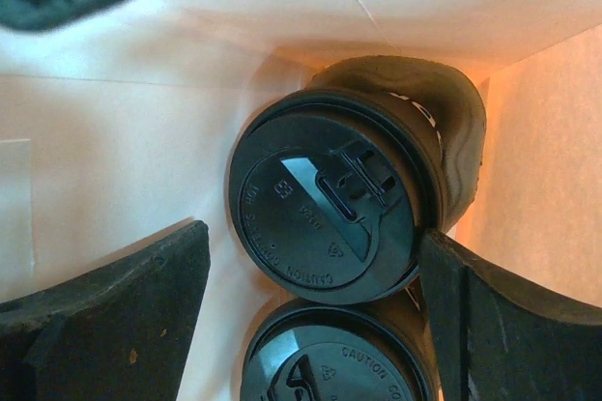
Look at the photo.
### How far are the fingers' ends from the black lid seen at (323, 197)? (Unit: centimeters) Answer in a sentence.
It measures 2.4 centimeters.

